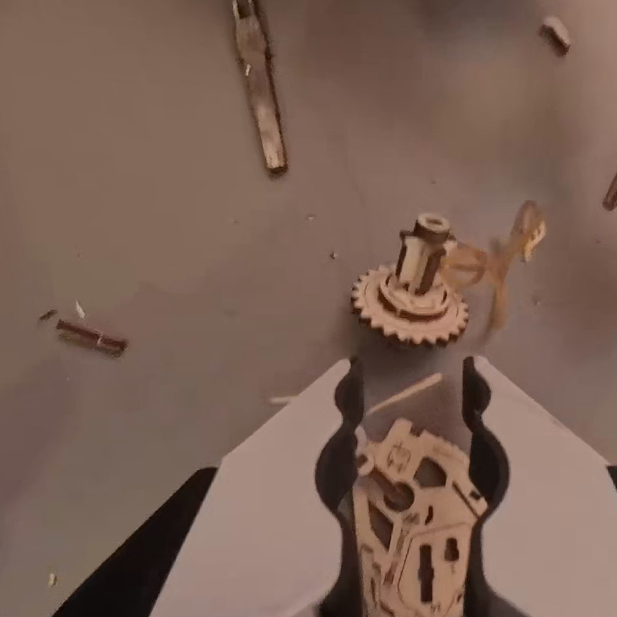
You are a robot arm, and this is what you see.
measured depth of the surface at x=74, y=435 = 16.9 cm
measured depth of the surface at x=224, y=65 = 18.3 cm
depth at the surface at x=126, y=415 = 16.8 cm
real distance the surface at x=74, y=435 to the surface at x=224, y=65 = 12.0 cm
